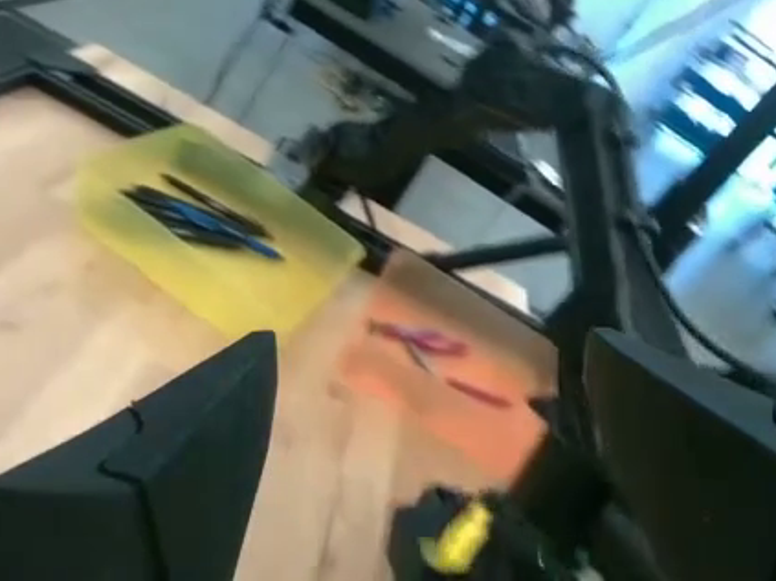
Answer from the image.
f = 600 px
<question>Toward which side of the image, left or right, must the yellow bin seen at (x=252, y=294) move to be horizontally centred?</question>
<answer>right</answer>
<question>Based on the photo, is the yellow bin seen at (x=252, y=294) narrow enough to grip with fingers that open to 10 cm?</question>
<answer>no</answer>
